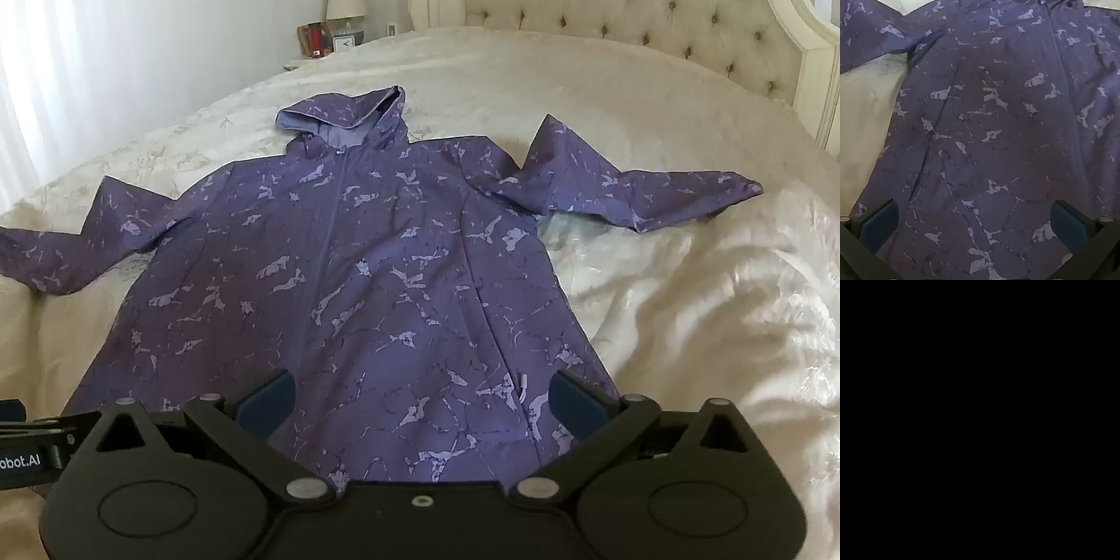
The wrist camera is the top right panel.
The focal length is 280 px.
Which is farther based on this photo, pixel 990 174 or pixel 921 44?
pixel 921 44

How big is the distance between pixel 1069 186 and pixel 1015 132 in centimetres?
8.0

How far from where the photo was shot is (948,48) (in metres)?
0.386

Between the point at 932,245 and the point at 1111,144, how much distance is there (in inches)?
8.47

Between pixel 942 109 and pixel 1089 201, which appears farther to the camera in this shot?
pixel 942 109

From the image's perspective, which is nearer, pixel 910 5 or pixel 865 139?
pixel 865 139

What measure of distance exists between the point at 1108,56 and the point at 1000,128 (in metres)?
0.250

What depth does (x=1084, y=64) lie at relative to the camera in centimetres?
39.7

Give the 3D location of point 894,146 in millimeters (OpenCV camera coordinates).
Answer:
(-82, 6, 266)

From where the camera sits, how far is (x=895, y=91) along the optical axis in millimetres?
346

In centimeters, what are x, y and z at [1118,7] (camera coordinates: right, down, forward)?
(32.9, -31.2, 56.0)

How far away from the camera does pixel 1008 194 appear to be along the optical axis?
0.815ft

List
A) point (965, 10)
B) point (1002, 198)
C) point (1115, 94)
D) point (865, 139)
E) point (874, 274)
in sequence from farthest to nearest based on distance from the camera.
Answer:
1. point (965, 10)
2. point (1115, 94)
3. point (865, 139)
4. point (1002, 198)
5. point (874, 274)

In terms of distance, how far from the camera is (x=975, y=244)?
0.722 feet

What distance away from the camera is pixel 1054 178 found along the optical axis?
10.53 inches

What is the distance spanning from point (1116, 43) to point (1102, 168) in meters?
0.281

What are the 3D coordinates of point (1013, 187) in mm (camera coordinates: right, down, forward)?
(30, 43, 253)

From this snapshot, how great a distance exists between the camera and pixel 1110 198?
25.1 cm

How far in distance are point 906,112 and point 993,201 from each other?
134 mm

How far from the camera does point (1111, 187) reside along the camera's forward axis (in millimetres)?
258

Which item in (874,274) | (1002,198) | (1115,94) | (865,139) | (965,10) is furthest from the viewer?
(965,10)

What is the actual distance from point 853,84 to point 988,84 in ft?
0.586

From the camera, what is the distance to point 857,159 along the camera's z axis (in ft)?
0.934
